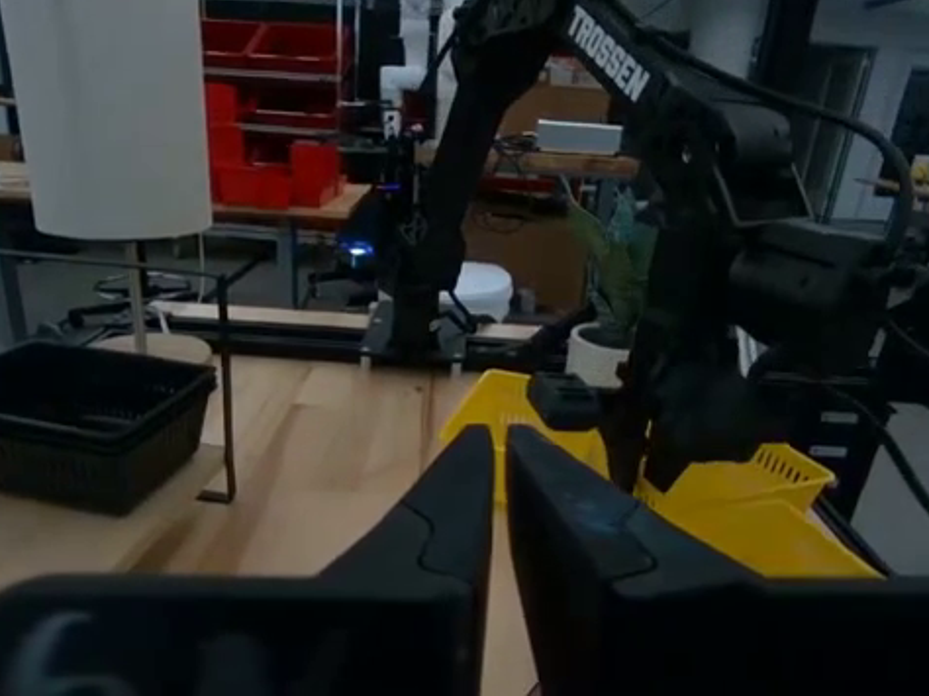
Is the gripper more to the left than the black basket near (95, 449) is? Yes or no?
no

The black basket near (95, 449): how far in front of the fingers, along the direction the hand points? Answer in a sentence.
The black basket near (95, 449) is 22.4 cm ahead.

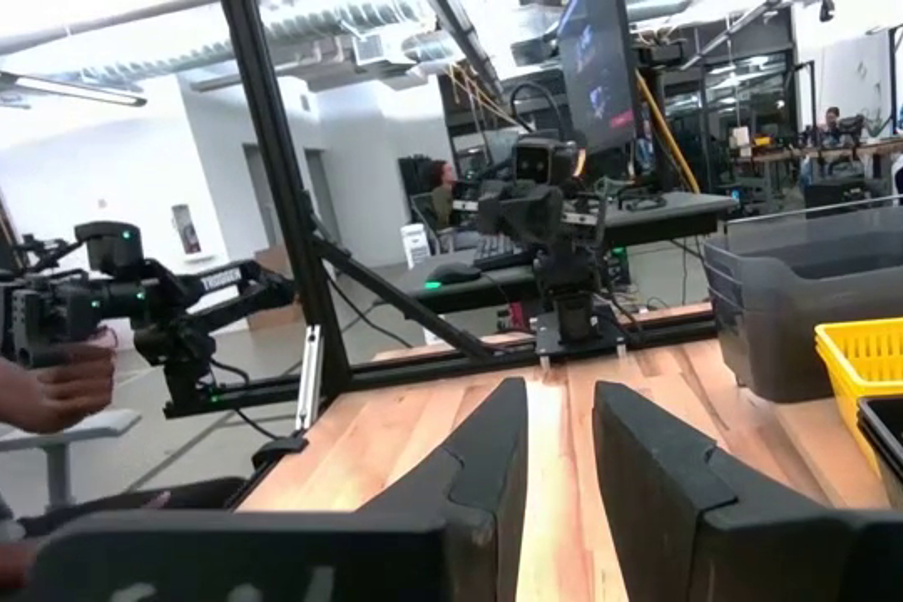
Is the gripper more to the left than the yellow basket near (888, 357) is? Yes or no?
yes

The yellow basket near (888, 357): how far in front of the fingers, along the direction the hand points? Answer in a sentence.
The yellow basket near (888, 357) is 26.0 cm ahead.

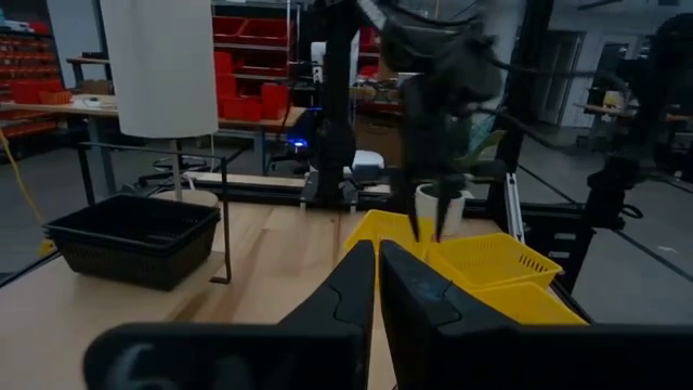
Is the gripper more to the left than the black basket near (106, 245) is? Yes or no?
no

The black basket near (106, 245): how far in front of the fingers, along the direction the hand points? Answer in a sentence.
The black basket near (106, 245) is 23.4 cm ahead.

